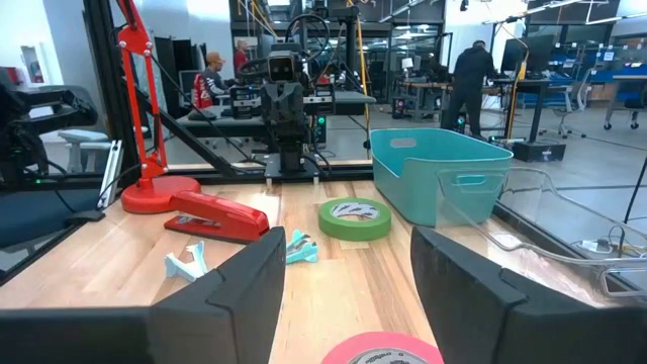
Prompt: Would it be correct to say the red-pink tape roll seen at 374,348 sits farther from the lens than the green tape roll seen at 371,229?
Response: no

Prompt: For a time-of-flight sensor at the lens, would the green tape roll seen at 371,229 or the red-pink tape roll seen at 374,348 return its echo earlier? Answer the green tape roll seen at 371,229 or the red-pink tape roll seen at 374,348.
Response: the red-pink tape roll

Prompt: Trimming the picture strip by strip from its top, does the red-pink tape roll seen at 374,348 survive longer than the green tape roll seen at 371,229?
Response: yes

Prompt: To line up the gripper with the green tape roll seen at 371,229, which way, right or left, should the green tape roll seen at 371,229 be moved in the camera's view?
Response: left

